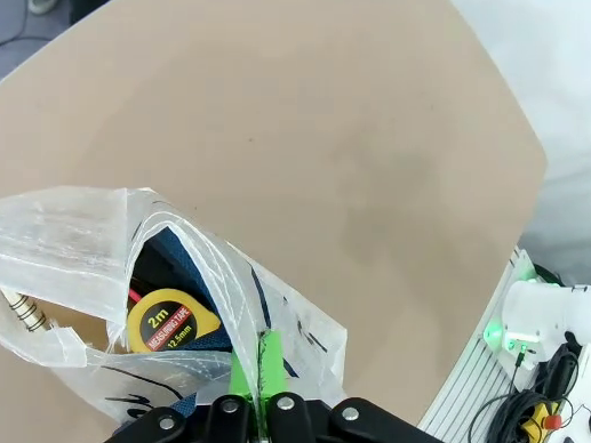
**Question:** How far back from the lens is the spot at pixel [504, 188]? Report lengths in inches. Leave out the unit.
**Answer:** 23.1

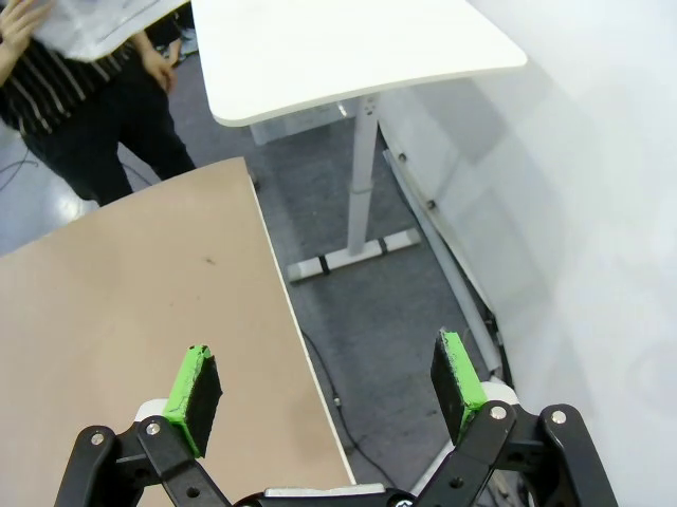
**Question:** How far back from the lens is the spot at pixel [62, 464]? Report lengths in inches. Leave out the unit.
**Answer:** 12.7

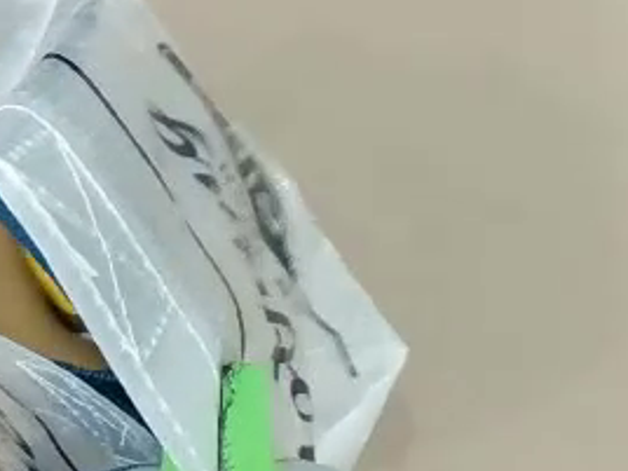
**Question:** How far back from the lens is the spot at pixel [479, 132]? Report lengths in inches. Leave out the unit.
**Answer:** 18.8

